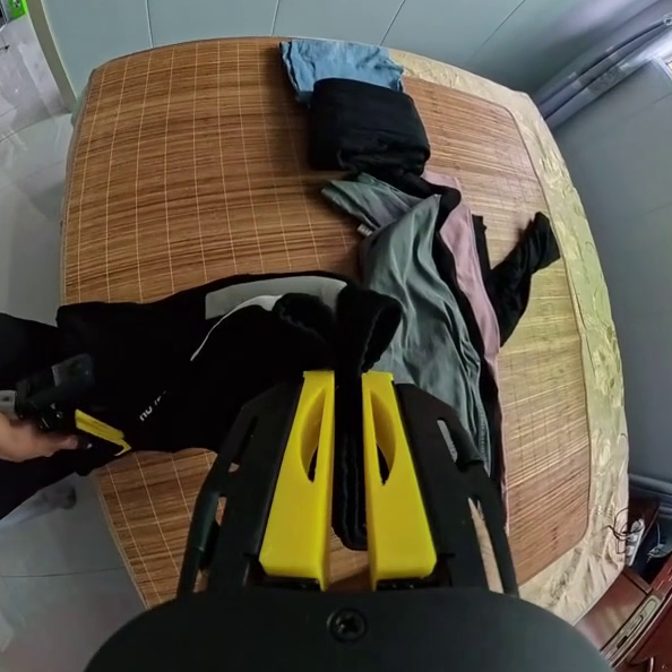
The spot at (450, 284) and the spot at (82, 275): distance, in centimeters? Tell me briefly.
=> The distance separating the spot at (450, 284) and the spot at (82, 275) is roughly 78.7 cm.
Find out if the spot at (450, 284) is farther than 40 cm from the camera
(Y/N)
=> Y
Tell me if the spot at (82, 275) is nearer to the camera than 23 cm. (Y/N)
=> N
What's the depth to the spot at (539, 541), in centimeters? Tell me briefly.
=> The camera is separated from the spot at (539, 541) by 73.5 cm.
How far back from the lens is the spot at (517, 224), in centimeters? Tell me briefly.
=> The spot at (517, 224) has a depth from the camera of 88.3 cm.
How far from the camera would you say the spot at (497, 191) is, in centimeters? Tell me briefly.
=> The camera is separated from the spot at (497, 191) by 88.1 cm.
